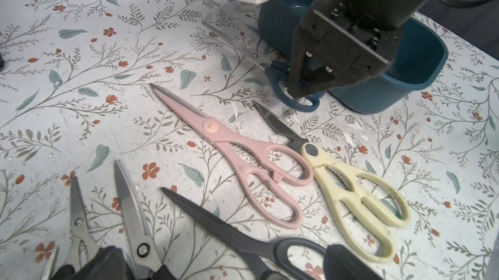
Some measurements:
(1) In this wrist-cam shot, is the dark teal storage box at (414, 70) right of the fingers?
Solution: yes
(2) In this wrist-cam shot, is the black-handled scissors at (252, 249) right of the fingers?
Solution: yes
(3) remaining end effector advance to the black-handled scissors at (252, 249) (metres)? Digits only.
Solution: 0.057
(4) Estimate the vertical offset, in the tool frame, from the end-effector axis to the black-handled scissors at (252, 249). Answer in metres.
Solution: down: 0.074
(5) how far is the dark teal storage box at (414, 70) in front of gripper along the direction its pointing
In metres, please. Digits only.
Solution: 0.245
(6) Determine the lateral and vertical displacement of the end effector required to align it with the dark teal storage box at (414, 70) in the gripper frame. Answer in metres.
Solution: right: 0.275, up: 0.029
